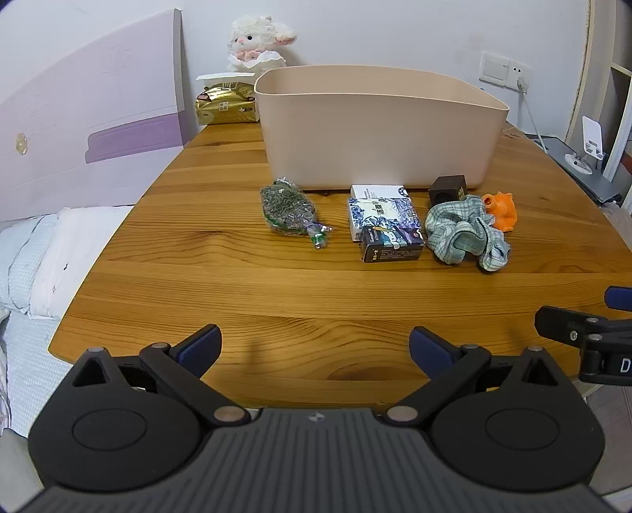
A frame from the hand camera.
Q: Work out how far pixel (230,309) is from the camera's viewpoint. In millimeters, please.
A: That's 221 mm.
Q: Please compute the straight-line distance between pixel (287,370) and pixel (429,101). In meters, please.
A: My estimate is 0.262 m.
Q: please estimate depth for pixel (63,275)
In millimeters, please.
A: Pixel (63,275) sits about 623 mm away.
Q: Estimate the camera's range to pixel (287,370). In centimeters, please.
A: Approximately 18.5 cm.
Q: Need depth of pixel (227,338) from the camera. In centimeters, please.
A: That's 20.2 cm.
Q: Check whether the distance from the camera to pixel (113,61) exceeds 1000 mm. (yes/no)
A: no
